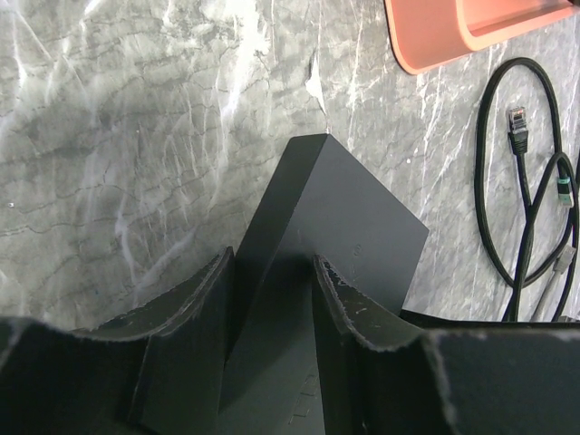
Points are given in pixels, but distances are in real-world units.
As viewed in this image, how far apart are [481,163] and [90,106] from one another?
27.9cm

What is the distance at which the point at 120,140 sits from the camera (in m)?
0.122

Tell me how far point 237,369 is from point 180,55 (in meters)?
0.119

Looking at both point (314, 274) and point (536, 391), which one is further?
point (314, 274)

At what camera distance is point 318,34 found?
172 millimetres

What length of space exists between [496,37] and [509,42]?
0.133m

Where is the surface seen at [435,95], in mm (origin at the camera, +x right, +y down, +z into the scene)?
(101, -86, 243)

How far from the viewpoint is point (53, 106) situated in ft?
0.358

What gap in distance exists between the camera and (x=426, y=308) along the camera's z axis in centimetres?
26.5

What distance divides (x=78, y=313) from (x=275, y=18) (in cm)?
14.3

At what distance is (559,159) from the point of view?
1.356 ft

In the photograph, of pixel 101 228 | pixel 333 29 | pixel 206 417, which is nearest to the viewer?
pixel 206 417

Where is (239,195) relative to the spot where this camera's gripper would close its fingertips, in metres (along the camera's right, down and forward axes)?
(-0.015, -0.028, 0.005)

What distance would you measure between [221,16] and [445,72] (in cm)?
17.6

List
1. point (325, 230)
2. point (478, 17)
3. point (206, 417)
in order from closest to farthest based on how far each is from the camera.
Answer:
point (206, 417) < point (325, 230) < point (478, 17)

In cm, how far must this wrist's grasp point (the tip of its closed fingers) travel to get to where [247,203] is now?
2.9

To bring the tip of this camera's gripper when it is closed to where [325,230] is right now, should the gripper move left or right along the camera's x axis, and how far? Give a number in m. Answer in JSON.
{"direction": "right", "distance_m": 0.022}

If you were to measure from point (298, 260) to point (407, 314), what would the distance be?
0.323ft

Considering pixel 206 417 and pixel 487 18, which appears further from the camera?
pixel 487 18

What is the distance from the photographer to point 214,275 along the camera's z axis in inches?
4.47

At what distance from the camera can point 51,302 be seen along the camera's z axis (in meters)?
0.114

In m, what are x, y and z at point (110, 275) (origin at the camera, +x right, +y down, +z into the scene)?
(-0.063, 0.020, 0.125)

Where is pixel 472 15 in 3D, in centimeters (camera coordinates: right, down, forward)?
(12.0, -13.3, 22.9)

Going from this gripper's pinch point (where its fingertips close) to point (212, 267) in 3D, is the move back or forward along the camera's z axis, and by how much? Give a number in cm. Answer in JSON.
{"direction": "back", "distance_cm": 2.7}

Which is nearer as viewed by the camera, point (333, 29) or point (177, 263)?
point (177, 263)

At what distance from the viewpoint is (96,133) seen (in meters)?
0.117

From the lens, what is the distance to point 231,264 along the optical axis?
13.4 centimetres
